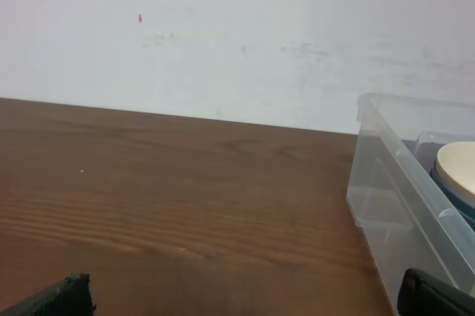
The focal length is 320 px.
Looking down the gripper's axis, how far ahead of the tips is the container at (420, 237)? 12.3 cm
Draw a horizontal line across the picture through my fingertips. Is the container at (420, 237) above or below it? above
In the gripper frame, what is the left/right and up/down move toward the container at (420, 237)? 13.6 cm to the right, then 7.5 cm down
